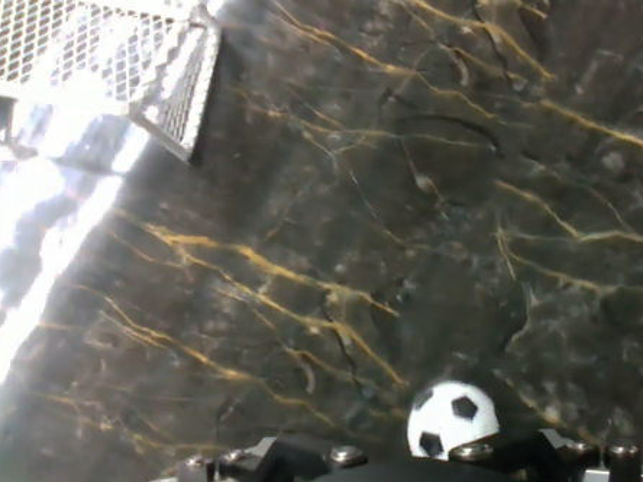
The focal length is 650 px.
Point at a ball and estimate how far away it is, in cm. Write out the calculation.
Location: (452, 414)
Endpoints: (409, 438), (488, 396)
Span in the image = sqrt((488 - 409)^2 + (438 - 396)^2) = 89 px
Physical span ≈ 3.5 cm
Depth = focal length * physical span / span in the image = 650 * 3.5 / 89 = 25.6 cm
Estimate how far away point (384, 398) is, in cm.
26.8
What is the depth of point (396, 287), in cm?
27.4
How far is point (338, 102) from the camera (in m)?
0.285
